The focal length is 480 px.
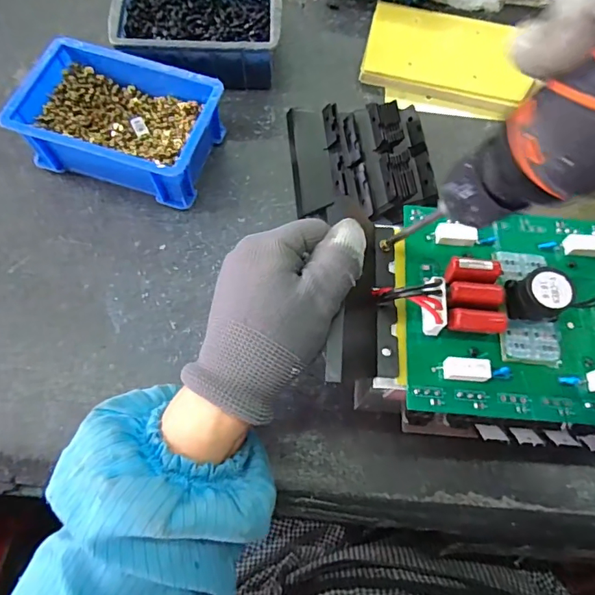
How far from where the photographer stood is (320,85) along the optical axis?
1.530ft

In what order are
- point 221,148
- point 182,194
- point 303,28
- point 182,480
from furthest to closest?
point 303,28
point 221,148
point 182,194
point 182,480

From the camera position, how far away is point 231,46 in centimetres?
40.9

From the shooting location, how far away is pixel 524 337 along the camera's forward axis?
0.262 meters

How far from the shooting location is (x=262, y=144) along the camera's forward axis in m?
0.434

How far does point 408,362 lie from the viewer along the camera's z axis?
0.261m

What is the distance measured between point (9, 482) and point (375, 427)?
0.252 m

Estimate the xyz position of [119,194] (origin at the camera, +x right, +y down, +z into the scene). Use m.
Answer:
(-0.153, -0.088, 0.410)

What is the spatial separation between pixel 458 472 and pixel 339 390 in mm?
99

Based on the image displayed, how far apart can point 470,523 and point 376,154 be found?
29.5 cm

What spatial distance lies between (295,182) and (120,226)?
15.3 cm

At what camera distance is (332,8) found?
509 millimetres

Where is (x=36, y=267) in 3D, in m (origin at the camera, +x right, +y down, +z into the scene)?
(-0.206, -0.024, 0.380)

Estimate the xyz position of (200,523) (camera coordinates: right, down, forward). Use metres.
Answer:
(-0.044, 0.103, 0.221)

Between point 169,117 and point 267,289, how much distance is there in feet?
0.808

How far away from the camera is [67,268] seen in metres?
0.381

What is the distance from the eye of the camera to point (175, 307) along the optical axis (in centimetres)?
37.0

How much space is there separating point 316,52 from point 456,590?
0.500 meters

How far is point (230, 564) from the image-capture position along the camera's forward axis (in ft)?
0.880

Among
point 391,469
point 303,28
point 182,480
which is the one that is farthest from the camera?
point 303,28

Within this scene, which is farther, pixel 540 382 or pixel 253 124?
pixel 253 124

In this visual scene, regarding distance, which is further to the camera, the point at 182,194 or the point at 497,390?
the point at 182,194

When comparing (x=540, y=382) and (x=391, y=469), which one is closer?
(x=540, y=382)
